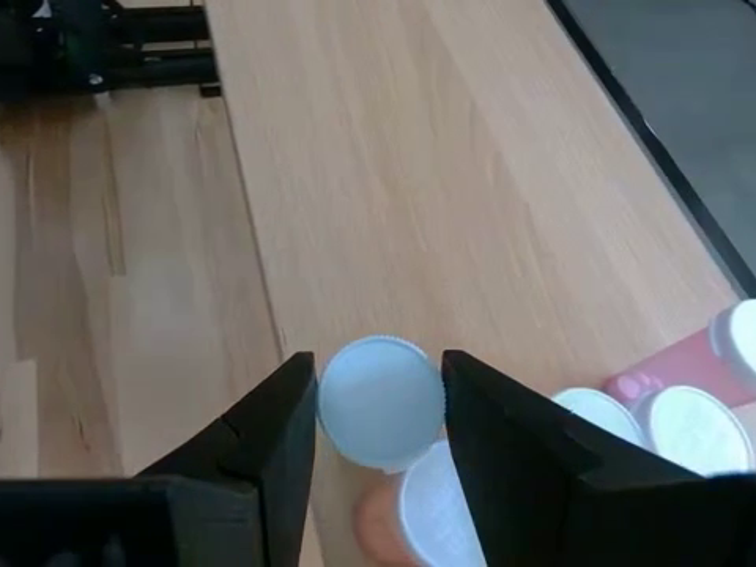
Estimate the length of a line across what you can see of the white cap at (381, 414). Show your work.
Physical span ~ 2.6 cm
Edges: (381, 336), (381, 468)
Apparent span = 468 - 336 = 132 px
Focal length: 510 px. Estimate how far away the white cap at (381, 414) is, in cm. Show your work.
Distance = focal length * physical span / apparent span = 510 * 2.6 / 132 = 10.0 cm
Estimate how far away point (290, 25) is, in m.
0.254
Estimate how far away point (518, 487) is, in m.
0.070
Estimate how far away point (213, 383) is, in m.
0.311
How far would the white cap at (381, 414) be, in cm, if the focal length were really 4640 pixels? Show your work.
Distance = focal length * physical span / apparent span = 4640 * 2.6 / 132 = 91.4 cm
